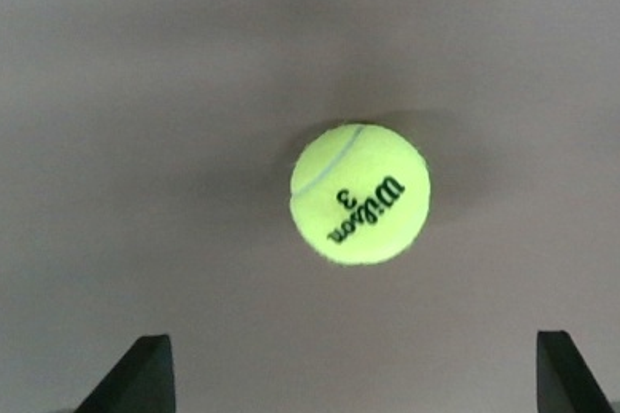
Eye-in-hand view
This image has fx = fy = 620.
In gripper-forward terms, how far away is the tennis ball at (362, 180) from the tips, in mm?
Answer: 110 mm.
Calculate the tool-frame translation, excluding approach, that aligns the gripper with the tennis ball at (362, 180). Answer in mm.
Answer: 3 mm left / 20 mm up.
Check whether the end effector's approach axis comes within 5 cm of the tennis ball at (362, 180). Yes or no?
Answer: Yes.
